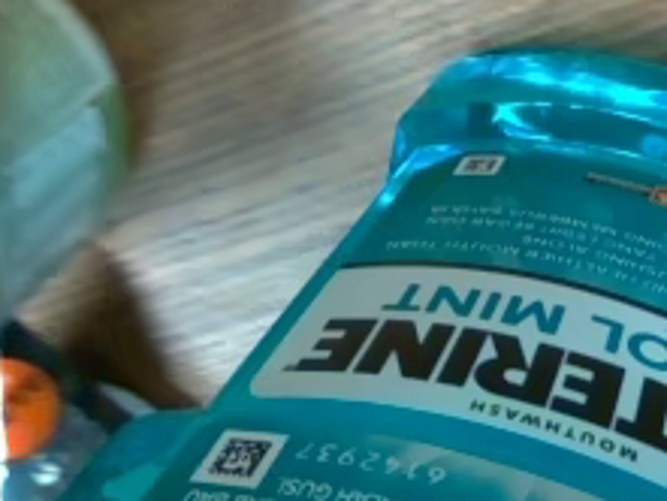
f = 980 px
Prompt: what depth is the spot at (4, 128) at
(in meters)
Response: 0.156 meters from the camera.

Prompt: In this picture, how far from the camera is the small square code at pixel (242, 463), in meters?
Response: Maybe 0.078 meters.

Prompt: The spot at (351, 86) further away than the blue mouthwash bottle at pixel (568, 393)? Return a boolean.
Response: true

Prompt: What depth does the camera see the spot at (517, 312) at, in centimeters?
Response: Somewhere near 9.5 centimeters.

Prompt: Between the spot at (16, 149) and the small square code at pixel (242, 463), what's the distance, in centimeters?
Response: Estimated: 9.5 centimeters.

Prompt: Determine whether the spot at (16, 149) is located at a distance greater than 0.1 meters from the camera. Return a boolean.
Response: true

